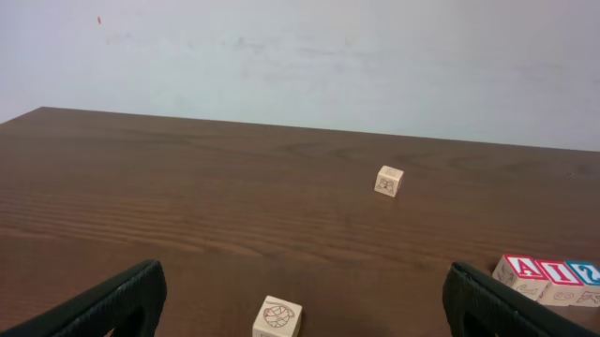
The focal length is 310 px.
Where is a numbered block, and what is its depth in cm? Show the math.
Pixel: (579, 266)
Edge pixels: (583, 261), (583, 305)
Apparent size = 305 - 261 = 44 px
Actual size ≈ 4.1 cm
Depth = focal length × actual size / apparent size = 310 × 4.1 / 44 = 28.9 cm
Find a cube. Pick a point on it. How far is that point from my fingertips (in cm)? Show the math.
Where the fingertips would meet: pixel (299, 276), depth ≈ 9.5 cm
Cube: pixel (279, 314), depth ≈ 23.5 cm
Forward = object depth - fingertip depth = 23.5 - 9.5 = 14.0 cm
Right of the fingertips ≈ -1.7 cm
Down from the fingertips ≈ 7.9 cm
Total distance = √(forward² + right² + down²) = √(14.0² + (-1.7)² + 7.9²) = 16.2 cm
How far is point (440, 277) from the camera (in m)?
0.314
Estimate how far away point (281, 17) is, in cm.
54.8
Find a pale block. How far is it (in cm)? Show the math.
Pixel: (390, 174)
Edge pixels: (384, 193), (392, 169)
Apparent size = √((392 - 384)² + (193 - 169)²) = 25 px
Actual size ≈ 3.6 cm
Depth = focal length × actual size / apparent size = 310 × 3.6 / 25 = 44.6 cm
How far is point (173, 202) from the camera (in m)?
0.388
